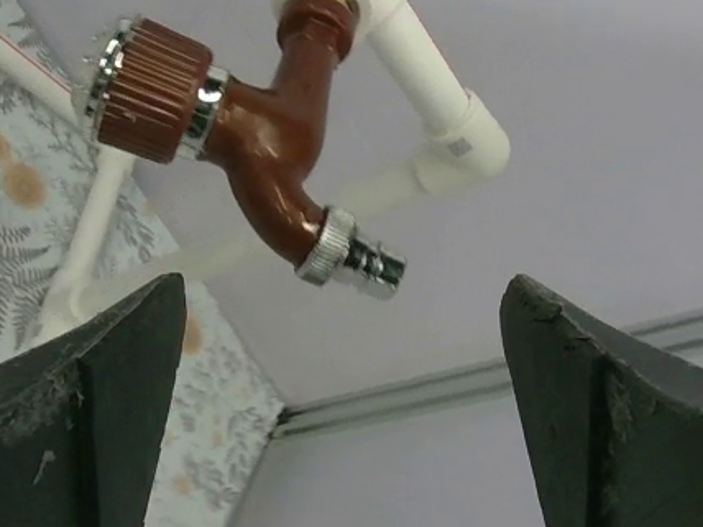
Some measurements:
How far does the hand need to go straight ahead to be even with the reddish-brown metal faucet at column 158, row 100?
The forward distance from the fingertips along the tool axis to the reddish-brown metal faucet at column 158, row 100 is 4.8 cm.

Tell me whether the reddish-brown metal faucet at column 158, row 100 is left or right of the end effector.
The reddish-brown metal faucet at column 158, row 100 lies to the gripper's left.

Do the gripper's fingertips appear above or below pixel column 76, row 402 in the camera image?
The gripper's fingertips appear above pixel column 76, row 402 in the camera image.

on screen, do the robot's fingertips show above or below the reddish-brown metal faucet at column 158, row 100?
In the photo, the robot's fingertips are below the reddish-brown metal faucet at column 158, row 100.

